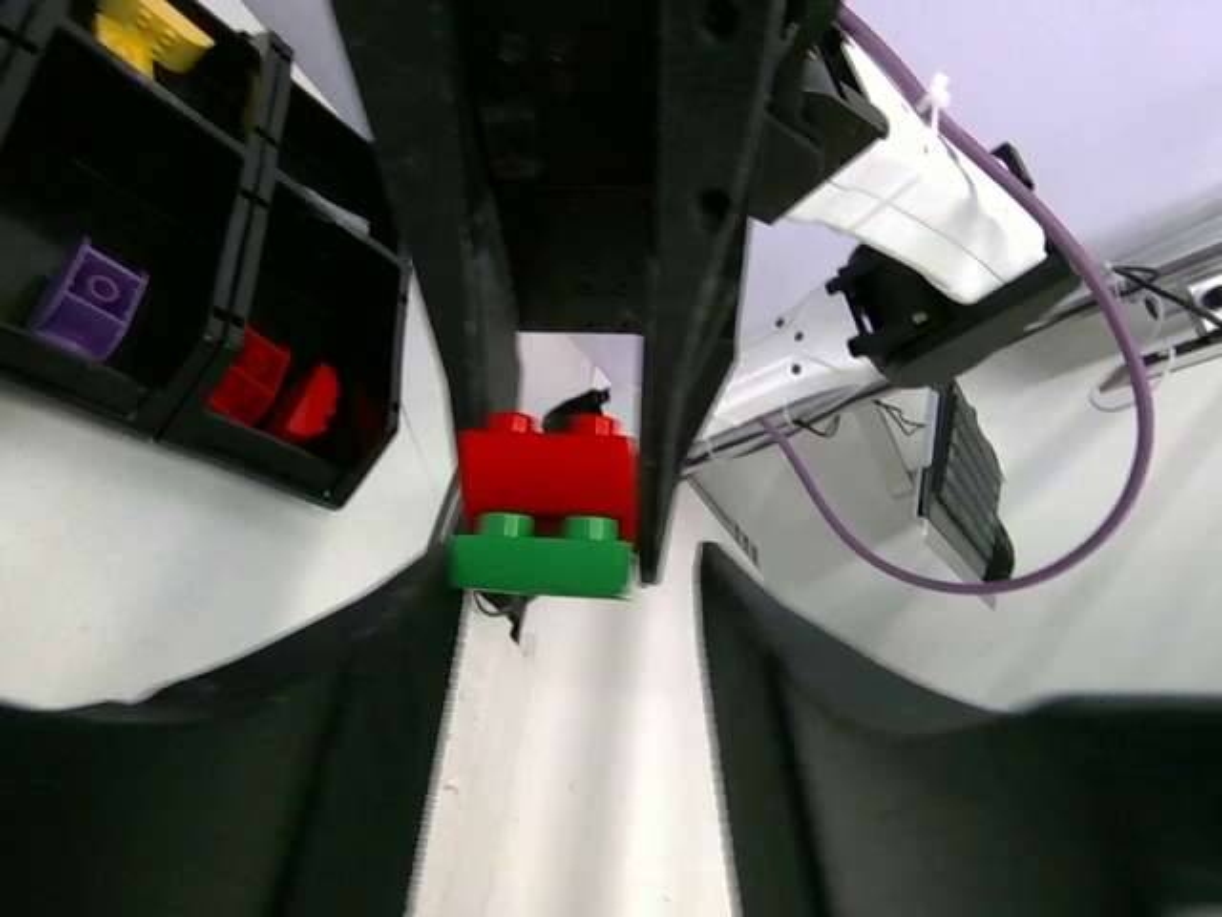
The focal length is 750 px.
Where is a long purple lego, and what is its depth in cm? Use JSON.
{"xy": [86, 306], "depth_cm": 36.5}
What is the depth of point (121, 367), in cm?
39.6
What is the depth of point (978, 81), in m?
0.650
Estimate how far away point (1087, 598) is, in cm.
123.6
